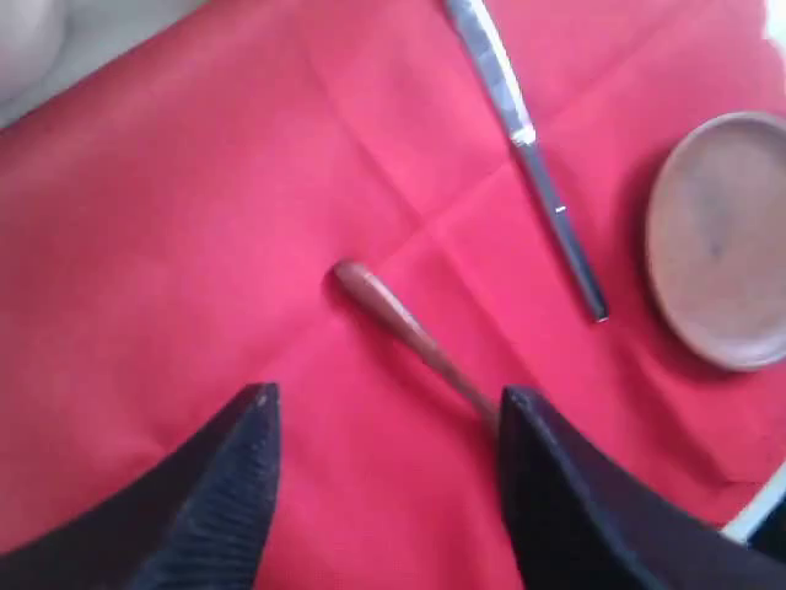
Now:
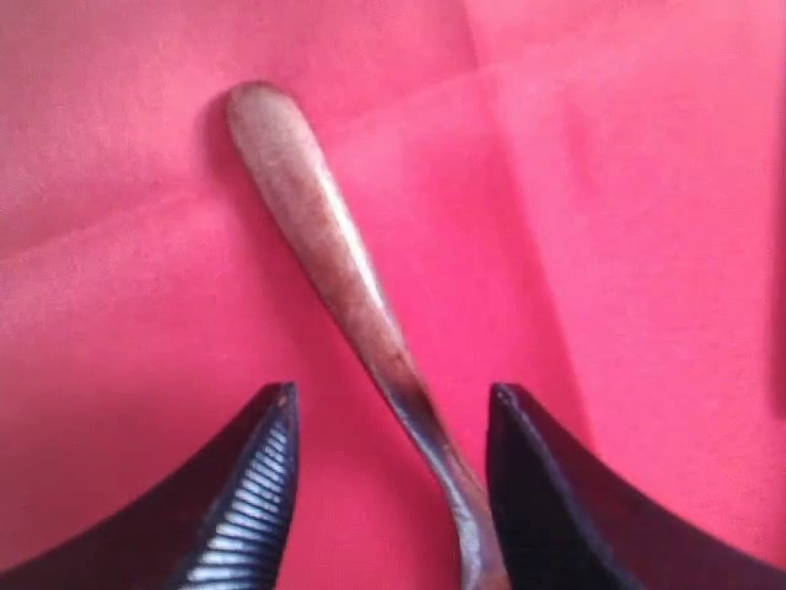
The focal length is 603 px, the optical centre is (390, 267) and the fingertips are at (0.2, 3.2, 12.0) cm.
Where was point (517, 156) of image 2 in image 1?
[450, 255]
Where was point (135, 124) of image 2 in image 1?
[296, 293]
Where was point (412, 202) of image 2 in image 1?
[417, 287]
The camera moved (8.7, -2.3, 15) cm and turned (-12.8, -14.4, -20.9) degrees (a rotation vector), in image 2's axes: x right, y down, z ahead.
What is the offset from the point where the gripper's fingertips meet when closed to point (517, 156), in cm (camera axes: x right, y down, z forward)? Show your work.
In image 1: (450, 255)
Lens distortion: small
With the camera's turn undone = (450, 255) rotated by (12.8, 14.4, 20.9) degrees = (638, 169)
Parallax in x = 638 - 517 = 121 px
Pixels from centre = 638 - 390 = 248 px
Depth = (focal length × move right - pixels from centre × move ahead) / parallax = (603 × 8.7 - 248 × 15) / 121 = (5246.1 - 3720) / 121 = 1526.1 / 121 = 12.6 cm
Right of the camera = (x - centre x) × depth / focal length = (517 - 390) × 12.6 / 603 = 2.7 cm
Down from the camera = (y - centre y) × depth / focal length = (156 - 267) × 12.6 / 603 = -2.3 cm
From the fingertips = (right, down, depth) - fingertips = (2.7, -2.3, 12.6) - (0.2, 3.2, 12.0) = (2.5, -5.5, 0.6) cm
Between the fingers? no
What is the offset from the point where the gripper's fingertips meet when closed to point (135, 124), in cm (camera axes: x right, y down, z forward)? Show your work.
In image 1: (296, 293)
Lens distortion: small
With the camera's turn undone = (296, 293) rotated by (12.8, 14.4, 20.9) degrees = (467, 152)
Parallax in x = 467 - 135 = 332 px
Pixels from centre = 467 - 390 = 77 px
Depth = (focal length × move right - pixels from centre × move ahead) / parallax = (603 × 8.7 - 77 × 15) / 332 = (5246.1 - 1155) / 332 = 4091.1 / 332 = 12.3 cm
Right of the camera = (x - centre x) × depth / focal length = (135 - 390) × 12.3 / 603 = -5.2 cm
Down from the camera = (y - centre y) × depth / focal length = (124 - 267) × 12.3 / 603 = -2.9 cm
From the fingertips = (right, down, depth) - fingertips = (-5.2, -2.9, 12.3) - (0.2, 3.2, 12.0) = (-5.4, -6.1, 0.3) cm
Between the fingers? no
